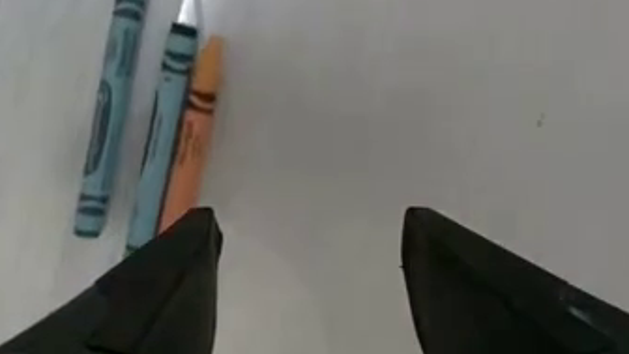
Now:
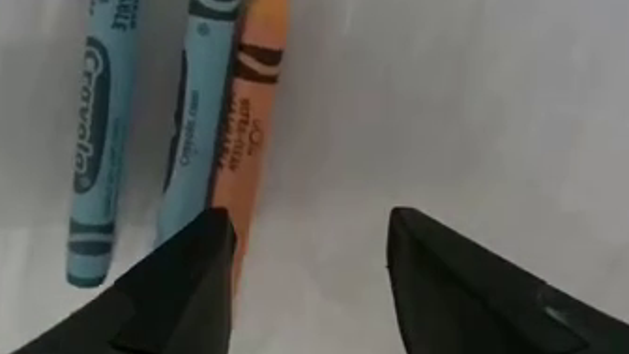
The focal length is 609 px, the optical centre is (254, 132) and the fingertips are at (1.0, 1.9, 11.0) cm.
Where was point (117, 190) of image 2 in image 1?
[111, 173]
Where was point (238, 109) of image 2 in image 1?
[185, 128]
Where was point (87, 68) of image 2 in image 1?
[99, 98]
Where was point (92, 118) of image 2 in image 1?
[98, 130]
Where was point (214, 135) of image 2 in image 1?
[172, 142]
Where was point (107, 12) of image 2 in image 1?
[113, 66]
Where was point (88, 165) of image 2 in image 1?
[93, 159]
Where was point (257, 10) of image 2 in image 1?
[200, 70]
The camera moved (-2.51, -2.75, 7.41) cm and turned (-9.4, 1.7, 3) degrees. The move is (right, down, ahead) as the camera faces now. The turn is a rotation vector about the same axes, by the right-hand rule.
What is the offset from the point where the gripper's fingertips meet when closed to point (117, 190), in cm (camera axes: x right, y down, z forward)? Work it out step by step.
In image 1: (111, 173)
Lens distortion: small
Corrected for the turn = (111, 173) rotated by (9.4, -1.7, -3) degrees = (91, 81)
Parallax in y = 81 − 190 = -109 px
Pixels from centre = 81 − 132 = -51 px
Depth = (focal length × move down − pixels from centre × move ahead) ÷ parallax = (609 × (-2.75) − (-51) × 7.41) ÷ (-109) = (-1674.75 − (-377.91)) ÷ (-109) = -1296.84 ÷ (-109) = 11.9 cm
Right of the camera = (x − centre x) × depth ÷ focal length = (117 − 254) × 11.9 ÷ 609 = -2.7 cm
Down from the camera = (y − centre y) × depth ÷ focal length = (190 − 132) × 11.9 ÷ 609 = 1.1 cm
From the fingertips = (right, down, depth) − fingertips = (-2.7, 1.1, 11.9) − (1.0, 1.9, 11.0) = (-3.7, -0.8, 0.9) cm
Would the fingertips close on that exact spot? maybe
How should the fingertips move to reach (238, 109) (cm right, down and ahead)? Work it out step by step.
In image 1: (185, 128)
Lens distortion: small
Corrected for the turn = (185, 128) rotated by (9.4, -1.7, -3) degrees = (163, 31)
Parallax in y = 31 − 109 = -78 px
Pixels from centre = 31 − 132 = -101 px
Depth = (focal length × move down − pixels from centre × move ahead) ÷ parallax = (609 × (-2.75) − (-101) × 7.41) ÷ (-78) = (-1674.75 − (-748.41)) ÷ (-78) = -926.34 ÷ (-78) = 11.9 cm
Right of the camera = (x − centre x) × depth ÷ focal length = (238 − 254) × 11.9 ÷ 609 = -0.3 cm
Down from the camera = (y − centre y) × depth ÷ focal length = (109 − 132) × 11.9 ÷ 609 = -0.4 cm
From the fingertips = (right, down, depth) − fingertips = (-0.3, -0.4, 11.9) − (1.0, 1.9, 11.0) = (-1.3, -2.3, 0.9) cm
Would the fingertips close on that exact spot? no
